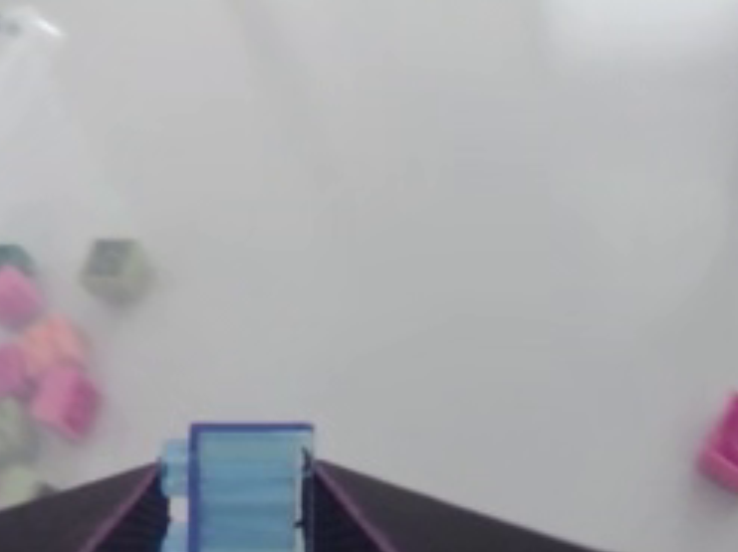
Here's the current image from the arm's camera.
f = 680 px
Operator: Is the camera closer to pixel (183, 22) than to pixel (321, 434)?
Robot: no
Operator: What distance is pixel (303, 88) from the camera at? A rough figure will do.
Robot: approx. 0.46 meters
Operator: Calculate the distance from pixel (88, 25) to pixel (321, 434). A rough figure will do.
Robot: approx. 0.51 meters
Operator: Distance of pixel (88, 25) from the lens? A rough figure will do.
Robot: approx. 0.61 meters
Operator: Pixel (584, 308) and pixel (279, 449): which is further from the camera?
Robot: pixel (584, 308)
